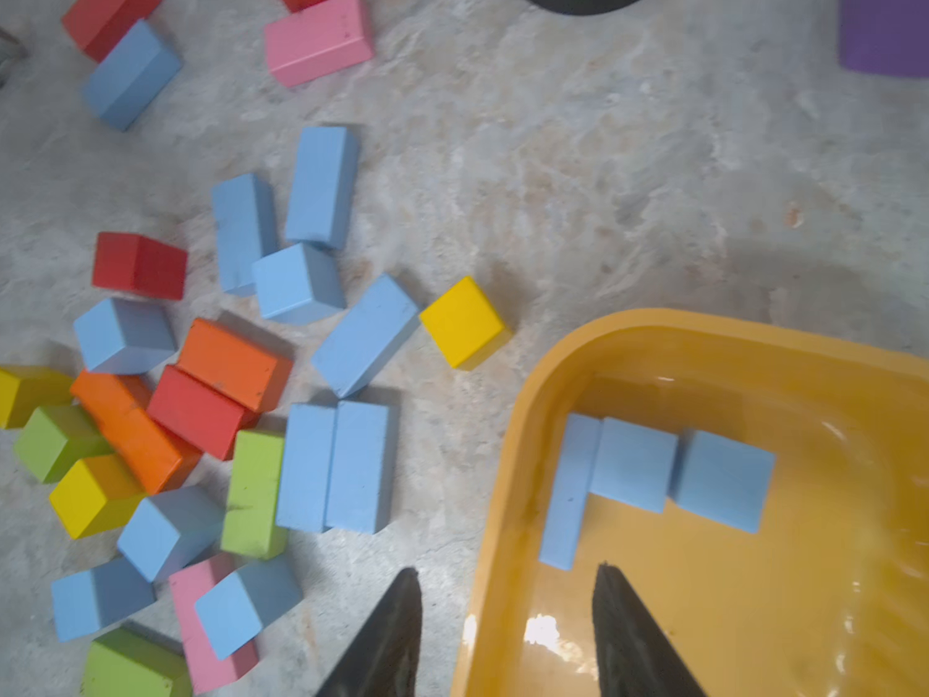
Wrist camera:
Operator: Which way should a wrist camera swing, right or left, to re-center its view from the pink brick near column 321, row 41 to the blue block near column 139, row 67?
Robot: Left.
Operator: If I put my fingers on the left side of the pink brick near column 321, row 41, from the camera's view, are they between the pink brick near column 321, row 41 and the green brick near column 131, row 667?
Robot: Yes.
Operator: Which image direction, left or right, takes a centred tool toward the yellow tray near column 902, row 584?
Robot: Right.
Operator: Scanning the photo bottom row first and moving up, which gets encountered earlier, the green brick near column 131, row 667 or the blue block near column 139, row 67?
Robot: The green brick.
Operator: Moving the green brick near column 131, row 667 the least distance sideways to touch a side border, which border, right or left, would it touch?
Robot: Left.
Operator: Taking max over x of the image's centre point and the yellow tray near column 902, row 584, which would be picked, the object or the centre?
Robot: The object.
